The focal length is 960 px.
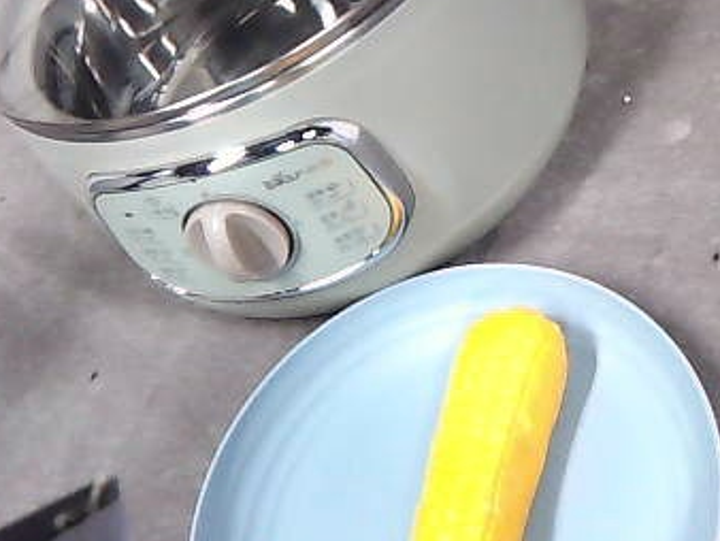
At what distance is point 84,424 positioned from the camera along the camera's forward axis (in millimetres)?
468

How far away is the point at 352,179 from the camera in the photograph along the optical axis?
35.0 cm

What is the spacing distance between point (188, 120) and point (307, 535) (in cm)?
16.1

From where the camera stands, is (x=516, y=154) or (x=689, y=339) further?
(x=516, y=154)

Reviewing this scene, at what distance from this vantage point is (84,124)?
0.36 metres

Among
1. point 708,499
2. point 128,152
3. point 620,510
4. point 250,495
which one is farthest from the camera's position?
point 250,495

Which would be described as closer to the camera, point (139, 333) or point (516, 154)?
point (516, 154)

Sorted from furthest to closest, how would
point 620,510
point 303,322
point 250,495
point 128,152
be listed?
point 303,322
point 250,495
point 128,152
point 620,510

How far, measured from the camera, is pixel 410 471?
36.8 cm

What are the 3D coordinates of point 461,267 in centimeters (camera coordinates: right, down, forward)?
(4.1, -0.1, 39.0)

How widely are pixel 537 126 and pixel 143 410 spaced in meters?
0.22

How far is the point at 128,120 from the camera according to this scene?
0.35m

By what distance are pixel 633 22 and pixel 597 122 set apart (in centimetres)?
6.5

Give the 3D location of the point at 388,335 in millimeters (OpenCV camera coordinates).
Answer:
(12, 27, 402)

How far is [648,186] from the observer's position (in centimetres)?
40.6

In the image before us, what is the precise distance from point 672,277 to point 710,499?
105mm

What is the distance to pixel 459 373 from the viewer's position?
347mm

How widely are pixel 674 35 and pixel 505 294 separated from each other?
16.8 cm

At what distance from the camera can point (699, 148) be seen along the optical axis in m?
0.41

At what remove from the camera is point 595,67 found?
0.46 m

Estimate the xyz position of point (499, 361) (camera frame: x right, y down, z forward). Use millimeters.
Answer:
(50, 33, 340)

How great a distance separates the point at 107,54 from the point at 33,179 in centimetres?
17.0

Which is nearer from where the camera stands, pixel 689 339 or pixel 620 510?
pixel 620 510
